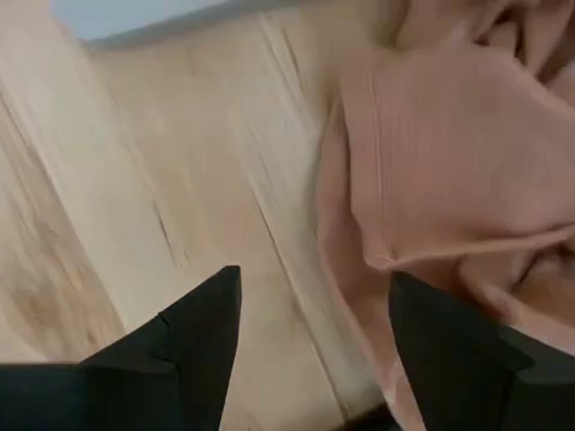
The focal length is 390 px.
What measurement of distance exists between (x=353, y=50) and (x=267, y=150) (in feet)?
0.23

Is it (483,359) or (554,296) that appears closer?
(483,359)

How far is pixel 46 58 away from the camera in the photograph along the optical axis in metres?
0.17

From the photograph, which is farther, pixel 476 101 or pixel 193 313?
pixel 476 101

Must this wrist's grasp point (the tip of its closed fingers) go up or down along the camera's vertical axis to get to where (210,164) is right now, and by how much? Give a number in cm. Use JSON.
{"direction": "up", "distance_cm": 4.4}

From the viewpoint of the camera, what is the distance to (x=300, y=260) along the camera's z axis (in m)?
0.21

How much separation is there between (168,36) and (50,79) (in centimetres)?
5.6

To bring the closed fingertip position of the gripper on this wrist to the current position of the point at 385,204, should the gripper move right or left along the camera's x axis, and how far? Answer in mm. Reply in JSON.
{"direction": "right", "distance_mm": 37}

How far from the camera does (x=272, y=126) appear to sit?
0.641ft

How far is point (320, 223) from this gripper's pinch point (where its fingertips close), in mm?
90

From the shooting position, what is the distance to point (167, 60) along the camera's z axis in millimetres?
180

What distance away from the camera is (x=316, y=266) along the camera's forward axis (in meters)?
0.21

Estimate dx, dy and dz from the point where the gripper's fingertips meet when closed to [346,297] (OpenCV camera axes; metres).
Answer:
(0.020, 0.021, 0.079)

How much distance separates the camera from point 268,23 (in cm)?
19.0

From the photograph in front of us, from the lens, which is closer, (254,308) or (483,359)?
(483,359)

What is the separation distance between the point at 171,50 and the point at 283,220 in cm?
9.8

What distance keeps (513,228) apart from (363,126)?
0.08 metres

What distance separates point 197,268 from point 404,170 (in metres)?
0.11

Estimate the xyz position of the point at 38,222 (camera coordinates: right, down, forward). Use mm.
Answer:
(-114, 3, 173)

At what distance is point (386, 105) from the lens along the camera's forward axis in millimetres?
178

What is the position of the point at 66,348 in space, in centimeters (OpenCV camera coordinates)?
(-10.6, 6.4, 18.2)

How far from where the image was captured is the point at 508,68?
0.17m

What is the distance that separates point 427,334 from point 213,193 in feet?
0.43

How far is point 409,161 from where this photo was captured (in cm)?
17.9

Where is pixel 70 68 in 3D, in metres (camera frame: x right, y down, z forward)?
(-0.097, -0.066, 0.170)
